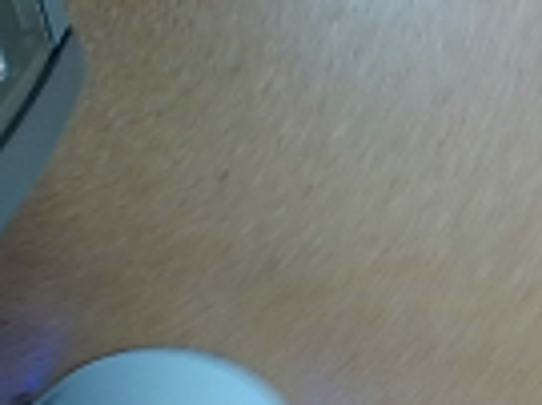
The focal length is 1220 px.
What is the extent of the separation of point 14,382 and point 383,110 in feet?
0.758

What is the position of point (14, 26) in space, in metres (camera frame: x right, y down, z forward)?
(-0.083, -0.057, 0.389)

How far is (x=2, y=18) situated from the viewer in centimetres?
38.1

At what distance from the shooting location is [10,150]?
0.368 meters

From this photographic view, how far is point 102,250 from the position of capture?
57.1 cm

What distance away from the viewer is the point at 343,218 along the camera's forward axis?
56.1 cm

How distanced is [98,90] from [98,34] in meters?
0.027

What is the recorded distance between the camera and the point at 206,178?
0.552 metres

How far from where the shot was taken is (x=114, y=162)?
548mm

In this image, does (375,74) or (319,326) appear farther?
(319,326)

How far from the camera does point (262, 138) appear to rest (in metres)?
0.541

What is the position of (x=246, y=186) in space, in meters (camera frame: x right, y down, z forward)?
(-0.011, -0.007, 0.553)

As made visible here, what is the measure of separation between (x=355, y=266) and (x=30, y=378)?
0.562ft

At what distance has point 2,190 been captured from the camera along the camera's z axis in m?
0.361

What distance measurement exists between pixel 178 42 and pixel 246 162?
0.213ft

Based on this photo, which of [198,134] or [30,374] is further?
[30,374]

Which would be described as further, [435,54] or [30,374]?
[30,374]

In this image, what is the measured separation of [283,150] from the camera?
54.4 cm

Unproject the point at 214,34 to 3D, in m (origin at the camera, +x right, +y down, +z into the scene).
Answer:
(-0.024, -0.071, 0.517)

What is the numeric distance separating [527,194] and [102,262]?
0.195m

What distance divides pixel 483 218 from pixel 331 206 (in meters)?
0.068
